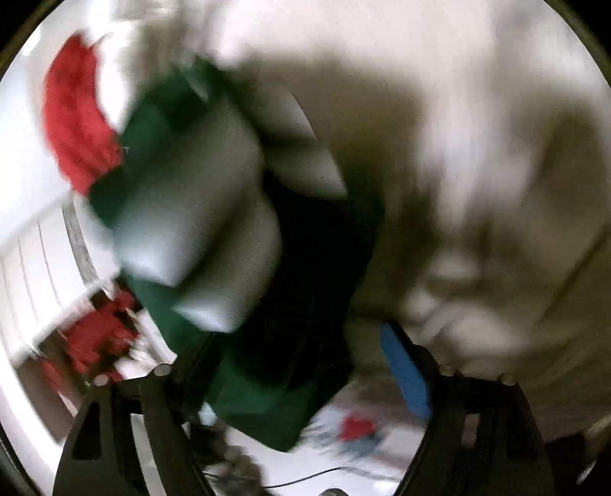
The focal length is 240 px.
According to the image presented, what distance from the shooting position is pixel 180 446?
0.133ft

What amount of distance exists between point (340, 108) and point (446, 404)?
14.2cm

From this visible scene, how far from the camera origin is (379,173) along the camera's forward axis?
115mm

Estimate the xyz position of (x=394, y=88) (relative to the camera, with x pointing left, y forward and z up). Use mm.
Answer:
(-43, 82, 80)

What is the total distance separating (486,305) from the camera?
4.07 inches

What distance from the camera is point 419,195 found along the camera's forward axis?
106 mm

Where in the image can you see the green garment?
[244, 397]

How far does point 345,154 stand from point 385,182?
0.028 metres

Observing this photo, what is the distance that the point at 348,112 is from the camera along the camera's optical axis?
106mm

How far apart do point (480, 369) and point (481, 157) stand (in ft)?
0.479

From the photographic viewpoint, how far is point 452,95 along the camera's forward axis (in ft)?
0.216

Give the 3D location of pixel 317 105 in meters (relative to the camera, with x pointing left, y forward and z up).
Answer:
(-0.008, 0.115, 0.090)

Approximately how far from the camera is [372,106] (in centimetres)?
9.6

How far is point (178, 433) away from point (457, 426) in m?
0.080

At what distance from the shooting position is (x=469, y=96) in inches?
2.39
